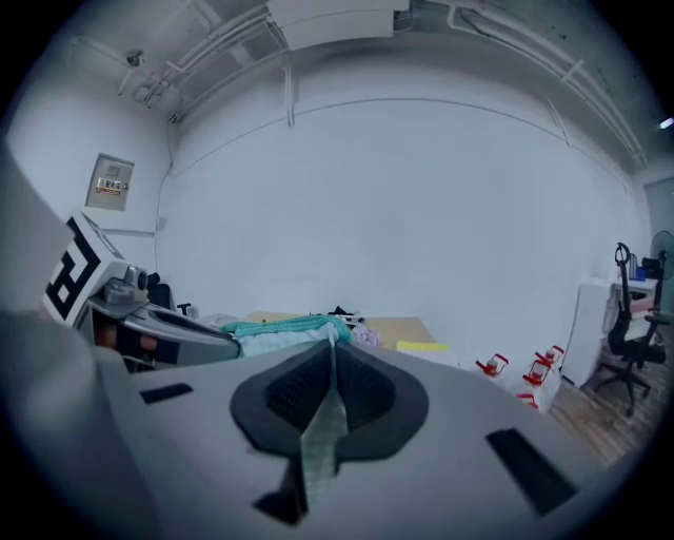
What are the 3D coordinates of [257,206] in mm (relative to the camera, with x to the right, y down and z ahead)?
(-522, -384, 975)

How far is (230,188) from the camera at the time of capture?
1.029 m

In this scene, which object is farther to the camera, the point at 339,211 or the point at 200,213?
the point at 200,213

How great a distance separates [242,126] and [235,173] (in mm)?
501

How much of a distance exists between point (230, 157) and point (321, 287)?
1.290 meters

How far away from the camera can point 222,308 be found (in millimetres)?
1083

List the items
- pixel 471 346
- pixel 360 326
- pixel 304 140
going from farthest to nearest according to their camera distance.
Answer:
pixel 304 140 > pixel 471 346 > pixel 360 326

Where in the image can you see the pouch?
[324, 427]

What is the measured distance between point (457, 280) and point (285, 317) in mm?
991

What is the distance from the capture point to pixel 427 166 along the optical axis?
749 mm

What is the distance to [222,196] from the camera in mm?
1047

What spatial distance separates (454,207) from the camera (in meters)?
0.729

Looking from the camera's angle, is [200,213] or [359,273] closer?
[359,273]

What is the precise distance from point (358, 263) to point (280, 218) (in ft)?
1.793

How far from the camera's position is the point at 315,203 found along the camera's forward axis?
2.922ft

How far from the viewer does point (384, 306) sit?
83.1 centimetres

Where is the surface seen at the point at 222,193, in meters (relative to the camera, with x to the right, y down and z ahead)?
(-0.889, -0.552, 1.047)

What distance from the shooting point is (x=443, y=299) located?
29.90 inches
